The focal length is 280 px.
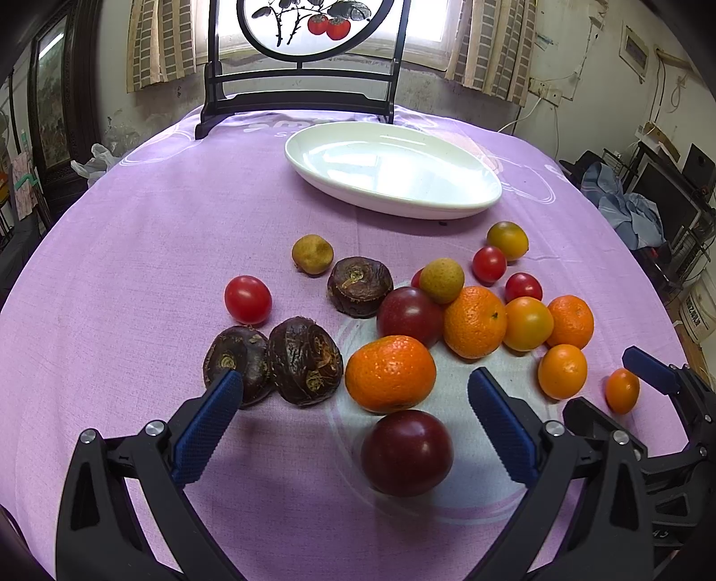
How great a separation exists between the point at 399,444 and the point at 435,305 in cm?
8.0

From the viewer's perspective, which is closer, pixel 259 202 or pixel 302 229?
pixel 302 229

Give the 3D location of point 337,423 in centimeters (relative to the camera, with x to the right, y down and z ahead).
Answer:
(-0.8, 6.6, 12.9)

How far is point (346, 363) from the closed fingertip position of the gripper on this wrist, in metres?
0.024

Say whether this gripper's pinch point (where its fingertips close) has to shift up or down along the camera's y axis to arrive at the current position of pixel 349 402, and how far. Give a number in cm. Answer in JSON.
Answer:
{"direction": "down", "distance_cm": 2.2}

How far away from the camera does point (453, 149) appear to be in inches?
13.49

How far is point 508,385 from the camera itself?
15.1 cm

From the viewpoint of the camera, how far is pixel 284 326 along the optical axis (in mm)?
125

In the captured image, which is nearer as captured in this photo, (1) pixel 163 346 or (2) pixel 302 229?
(1) pixel 163 346

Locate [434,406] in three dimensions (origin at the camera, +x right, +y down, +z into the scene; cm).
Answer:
(4.5, 6.3, 14.0)

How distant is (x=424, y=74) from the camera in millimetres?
795

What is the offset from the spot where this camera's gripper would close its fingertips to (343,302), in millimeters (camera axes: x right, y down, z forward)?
(-6, -30, 37)

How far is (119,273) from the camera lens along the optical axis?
169 millimetres

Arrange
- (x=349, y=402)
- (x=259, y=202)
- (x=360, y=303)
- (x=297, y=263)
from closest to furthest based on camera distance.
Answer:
(x=349, y=402) → (x=360, y=303) → (x=297, y=263) → (x=259, y=202)

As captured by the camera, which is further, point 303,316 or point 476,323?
point 303,316

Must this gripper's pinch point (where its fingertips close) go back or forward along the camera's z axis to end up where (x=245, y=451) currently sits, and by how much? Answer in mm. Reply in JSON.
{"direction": "back", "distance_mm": 18}

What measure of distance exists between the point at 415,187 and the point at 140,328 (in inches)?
11.60

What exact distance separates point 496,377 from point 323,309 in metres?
0.121

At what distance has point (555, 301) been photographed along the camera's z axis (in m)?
0.167

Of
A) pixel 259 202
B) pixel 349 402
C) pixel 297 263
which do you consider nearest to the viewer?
pixel 349 402

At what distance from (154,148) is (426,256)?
46.0 centimetres

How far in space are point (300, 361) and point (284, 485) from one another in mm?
64

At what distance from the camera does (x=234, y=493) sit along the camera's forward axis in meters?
0.098

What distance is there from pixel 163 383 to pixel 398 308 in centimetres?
14.3

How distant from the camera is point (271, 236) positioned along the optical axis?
21.3cm

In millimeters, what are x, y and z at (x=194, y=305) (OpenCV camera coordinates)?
(-107, 7, 163)

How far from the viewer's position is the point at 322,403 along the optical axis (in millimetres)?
135
